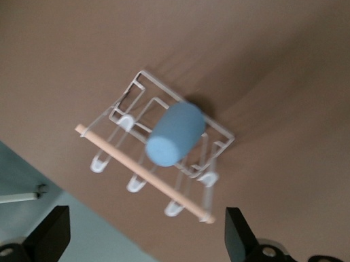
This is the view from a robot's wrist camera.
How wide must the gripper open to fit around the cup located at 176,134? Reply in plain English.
About 6.8 centimeters across.
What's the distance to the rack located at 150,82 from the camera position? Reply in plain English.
51.9 centimeters from the camera.
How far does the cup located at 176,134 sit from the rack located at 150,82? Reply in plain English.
Roughly 17.1 centimeters in a straight line.
